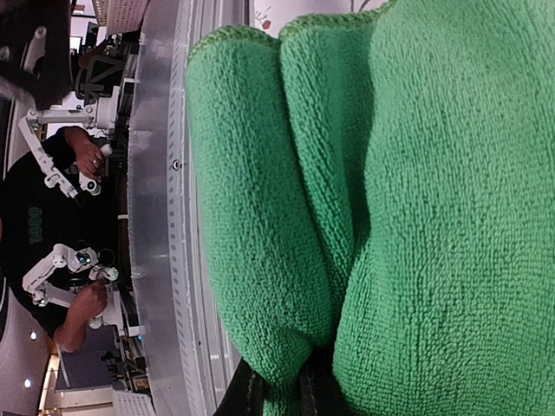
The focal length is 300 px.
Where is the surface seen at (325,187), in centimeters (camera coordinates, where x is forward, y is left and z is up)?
(6.9, -1.1, 0.4)

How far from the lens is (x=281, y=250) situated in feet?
0.225

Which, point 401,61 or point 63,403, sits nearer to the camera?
point 401,61

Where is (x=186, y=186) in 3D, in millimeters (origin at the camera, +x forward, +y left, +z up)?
(235, 76, 15)

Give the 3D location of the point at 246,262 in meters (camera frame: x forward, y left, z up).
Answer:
(0.068, 0.008, -0.013)

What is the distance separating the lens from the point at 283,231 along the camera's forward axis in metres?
0.069

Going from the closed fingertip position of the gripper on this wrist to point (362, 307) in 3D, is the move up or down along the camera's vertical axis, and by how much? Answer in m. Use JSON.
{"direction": "up", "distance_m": 0.027}

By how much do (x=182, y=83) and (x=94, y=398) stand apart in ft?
15.475

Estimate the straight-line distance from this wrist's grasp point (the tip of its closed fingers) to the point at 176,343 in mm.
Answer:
249

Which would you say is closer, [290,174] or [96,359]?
[290,174]

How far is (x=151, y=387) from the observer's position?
553mm

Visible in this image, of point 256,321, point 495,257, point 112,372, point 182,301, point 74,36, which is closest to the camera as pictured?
point 495,257

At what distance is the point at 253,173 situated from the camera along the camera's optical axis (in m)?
0.067

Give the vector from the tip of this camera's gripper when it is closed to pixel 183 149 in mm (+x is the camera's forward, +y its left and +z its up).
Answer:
(144, 82, 99)

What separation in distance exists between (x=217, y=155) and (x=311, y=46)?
0.035 m

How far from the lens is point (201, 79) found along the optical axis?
69 mm

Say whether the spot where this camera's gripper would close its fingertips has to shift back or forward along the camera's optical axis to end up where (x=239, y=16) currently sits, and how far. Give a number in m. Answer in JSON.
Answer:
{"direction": "forward", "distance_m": 0.076}

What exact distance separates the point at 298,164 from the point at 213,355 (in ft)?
0.627

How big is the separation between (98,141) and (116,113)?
17.4 centimetres

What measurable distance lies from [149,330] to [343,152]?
1.670 feet

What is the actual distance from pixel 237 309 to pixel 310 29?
7.2 cm

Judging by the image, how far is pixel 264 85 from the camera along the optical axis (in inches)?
2.69

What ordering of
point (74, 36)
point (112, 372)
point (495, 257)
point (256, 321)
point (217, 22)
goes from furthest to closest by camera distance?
point (112, 372) > point (74, 36) > point (217, 22) > point (256, 321) > point (495, 257)

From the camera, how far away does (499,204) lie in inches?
1.88

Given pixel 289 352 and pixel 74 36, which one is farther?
pixel 74 36

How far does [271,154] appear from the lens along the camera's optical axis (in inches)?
2.69

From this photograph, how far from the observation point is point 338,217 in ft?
0.230
